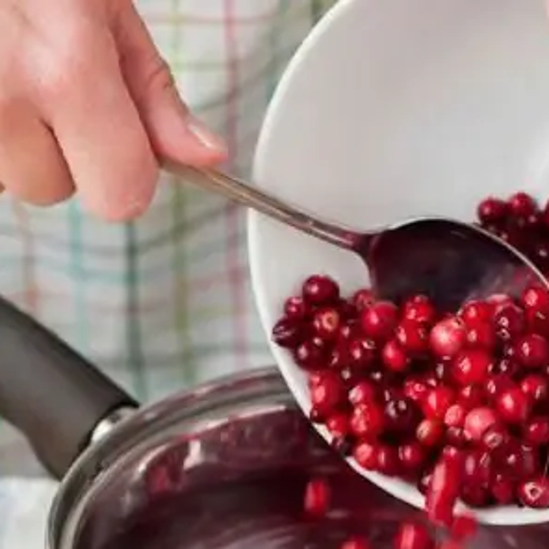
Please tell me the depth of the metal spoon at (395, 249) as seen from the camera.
82 cm
